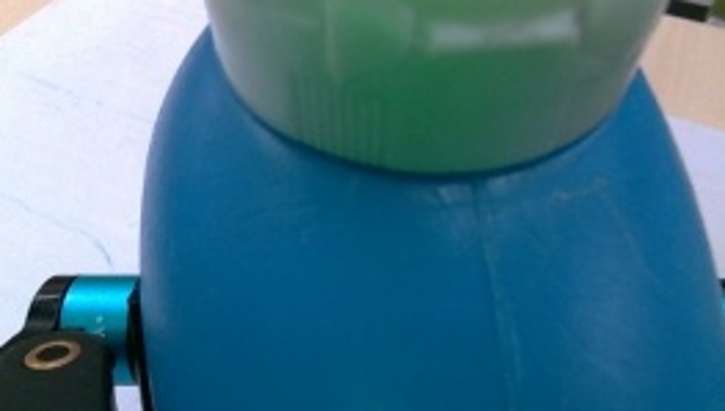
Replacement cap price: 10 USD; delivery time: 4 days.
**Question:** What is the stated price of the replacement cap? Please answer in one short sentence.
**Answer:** The replacement cap is priced at 10 USD.

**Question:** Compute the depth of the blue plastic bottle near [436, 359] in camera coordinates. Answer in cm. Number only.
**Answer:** 6.3

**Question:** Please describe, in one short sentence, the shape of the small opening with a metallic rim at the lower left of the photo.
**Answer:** The opening is rounded and appears as an oval from this angle.

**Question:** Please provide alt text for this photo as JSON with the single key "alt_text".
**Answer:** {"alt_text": "Close-up of a blue container with a green upper part, with black and turquoise gripper parts visible at the lower left."}

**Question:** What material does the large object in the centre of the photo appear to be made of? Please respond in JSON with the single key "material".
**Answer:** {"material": "plastic"}

